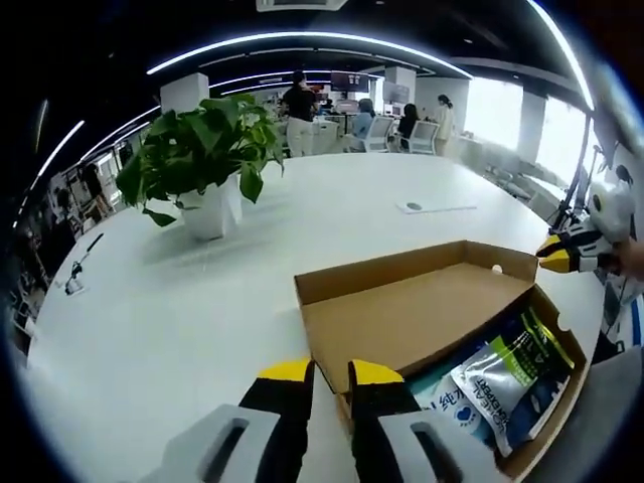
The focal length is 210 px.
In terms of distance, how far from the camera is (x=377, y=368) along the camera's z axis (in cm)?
9.2

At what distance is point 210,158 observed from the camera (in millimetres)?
272

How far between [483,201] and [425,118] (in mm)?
2791

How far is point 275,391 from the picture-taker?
7.3 centimetres

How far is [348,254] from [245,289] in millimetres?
185

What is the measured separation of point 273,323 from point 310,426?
5.59 inches

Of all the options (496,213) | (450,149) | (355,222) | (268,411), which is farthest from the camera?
(450,149)

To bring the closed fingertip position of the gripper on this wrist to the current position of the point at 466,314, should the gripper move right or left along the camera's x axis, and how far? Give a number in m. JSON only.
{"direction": "right", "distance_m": 0.140}

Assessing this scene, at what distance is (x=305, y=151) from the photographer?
8.088 feet

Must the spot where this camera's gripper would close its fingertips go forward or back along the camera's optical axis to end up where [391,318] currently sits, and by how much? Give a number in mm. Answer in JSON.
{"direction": "forward", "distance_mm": 86}

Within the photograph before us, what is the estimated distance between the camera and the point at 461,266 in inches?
12.47

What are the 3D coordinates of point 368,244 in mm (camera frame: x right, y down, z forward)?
(69, -36, 393)

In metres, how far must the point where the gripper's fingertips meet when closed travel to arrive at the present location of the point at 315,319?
0.107

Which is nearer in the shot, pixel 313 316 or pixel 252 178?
pixel 313 316

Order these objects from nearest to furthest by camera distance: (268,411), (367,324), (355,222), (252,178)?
(268,411)
(367,324)
(252,178)
(355,222)

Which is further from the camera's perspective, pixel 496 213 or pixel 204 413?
pixel 496 213

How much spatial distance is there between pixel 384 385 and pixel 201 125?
36.1 cm

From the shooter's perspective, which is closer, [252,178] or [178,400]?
[178,400]

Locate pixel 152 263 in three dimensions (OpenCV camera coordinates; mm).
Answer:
(-411, 0, 356)

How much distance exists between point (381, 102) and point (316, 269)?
12.026ft

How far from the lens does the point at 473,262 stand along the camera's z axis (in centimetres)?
31.0

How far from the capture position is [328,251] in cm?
37.8

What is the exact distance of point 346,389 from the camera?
126 millimetres

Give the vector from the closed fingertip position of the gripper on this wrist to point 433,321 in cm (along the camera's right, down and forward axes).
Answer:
(10.2, 0.7, 6.3)

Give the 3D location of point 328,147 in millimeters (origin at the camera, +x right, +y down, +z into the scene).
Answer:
(-50, -1606, 2636)

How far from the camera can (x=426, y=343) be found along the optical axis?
0.157 meters

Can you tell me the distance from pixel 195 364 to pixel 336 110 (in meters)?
3.417
